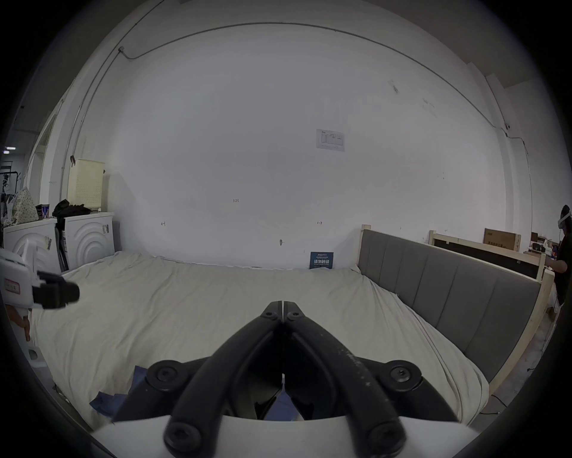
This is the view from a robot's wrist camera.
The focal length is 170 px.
measured depth of the spot at pixel (x=250, y=216): 1177 millimeters
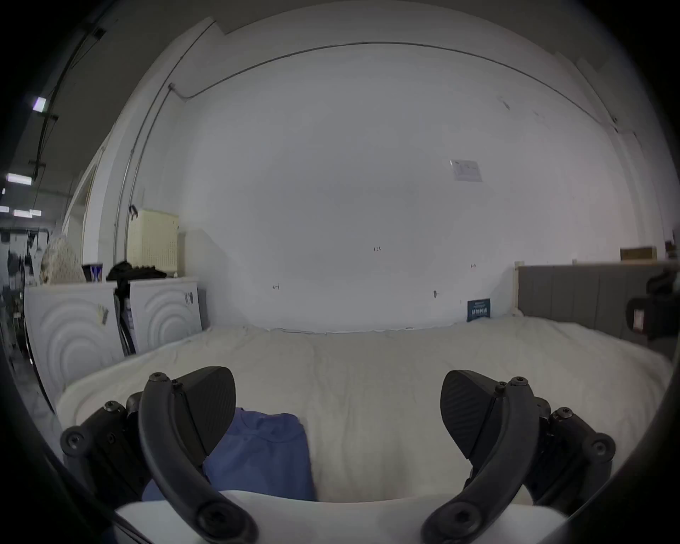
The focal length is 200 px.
measured depth of the spot at pixel (x=169, y=220): 1127 millimeters
